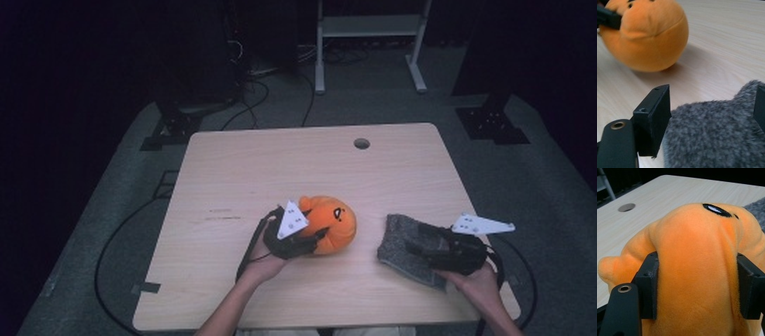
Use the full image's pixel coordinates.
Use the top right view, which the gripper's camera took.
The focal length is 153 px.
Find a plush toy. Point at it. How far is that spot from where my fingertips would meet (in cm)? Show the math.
Where the fingertips would meet: at (709, 92), depth ≈ 11.2 cm
Plush toy: at (644, 36), depth ≈ 19.3 cm
Forward = object depth - fingertip depth = 19.3 - 11.2 = 8.1 cm
Right of the fingertips ≈ -7.7 cm
Down from the fingertips ≈ -6.7 cm
Total distance = √(forward² + right² + down²) = √(8.1² + (-7.7)² + (-6.7)²) = 13.0 cm
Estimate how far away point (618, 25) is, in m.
0.203
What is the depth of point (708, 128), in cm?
14.7
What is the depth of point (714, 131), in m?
0.145
